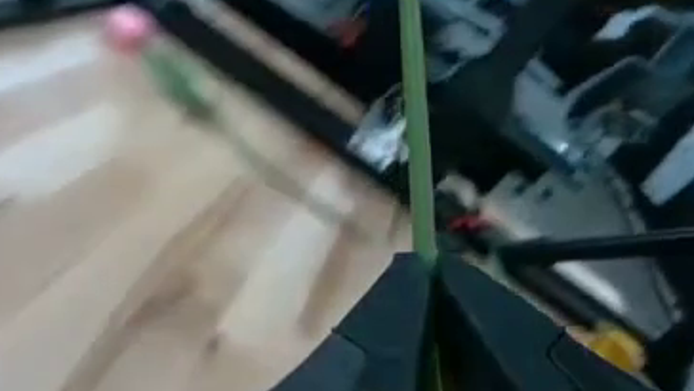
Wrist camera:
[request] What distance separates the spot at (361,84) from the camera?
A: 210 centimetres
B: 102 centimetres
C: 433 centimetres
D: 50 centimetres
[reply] B
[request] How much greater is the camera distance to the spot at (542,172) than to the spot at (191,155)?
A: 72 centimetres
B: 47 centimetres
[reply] B
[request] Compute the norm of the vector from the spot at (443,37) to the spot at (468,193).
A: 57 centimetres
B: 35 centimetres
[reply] B
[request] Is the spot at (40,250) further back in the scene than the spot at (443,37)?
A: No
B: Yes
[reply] A
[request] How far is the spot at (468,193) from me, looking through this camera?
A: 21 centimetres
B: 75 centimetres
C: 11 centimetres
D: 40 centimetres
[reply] B
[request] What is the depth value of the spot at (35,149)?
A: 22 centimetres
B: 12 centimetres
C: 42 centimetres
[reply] C
